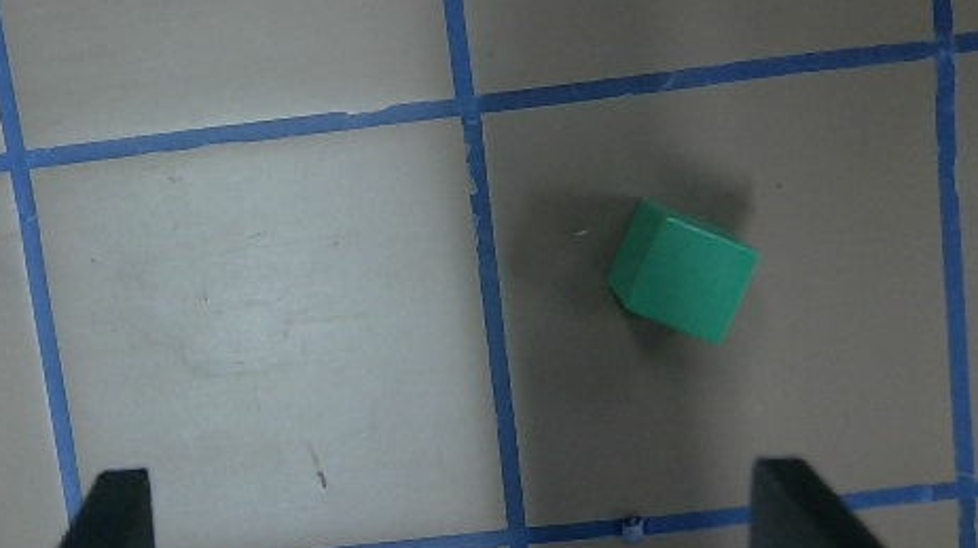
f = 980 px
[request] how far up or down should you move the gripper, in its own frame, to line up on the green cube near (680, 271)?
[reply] The gripper should go 4.2 centimeters down.
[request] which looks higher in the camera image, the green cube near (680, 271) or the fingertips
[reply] The green cube near (680, 271) is higher in the camera image.
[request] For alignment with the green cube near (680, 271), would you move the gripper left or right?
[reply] Right.
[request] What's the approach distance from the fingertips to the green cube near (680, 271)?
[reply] Around 30.1 centimeters to go.
